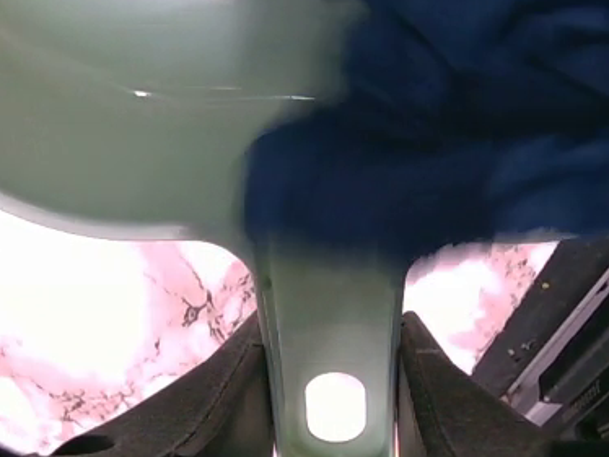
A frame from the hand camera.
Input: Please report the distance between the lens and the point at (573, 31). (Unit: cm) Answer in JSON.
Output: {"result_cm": 10.0}
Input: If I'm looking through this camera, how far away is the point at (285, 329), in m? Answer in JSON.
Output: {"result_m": 0.119}
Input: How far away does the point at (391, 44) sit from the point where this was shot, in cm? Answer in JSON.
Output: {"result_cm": 10.8}
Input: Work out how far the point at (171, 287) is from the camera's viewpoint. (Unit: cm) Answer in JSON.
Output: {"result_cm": 20.0}
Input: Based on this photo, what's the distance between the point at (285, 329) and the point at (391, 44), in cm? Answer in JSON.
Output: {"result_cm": 5.4}
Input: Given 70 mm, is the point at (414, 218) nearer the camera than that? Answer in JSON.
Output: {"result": false}
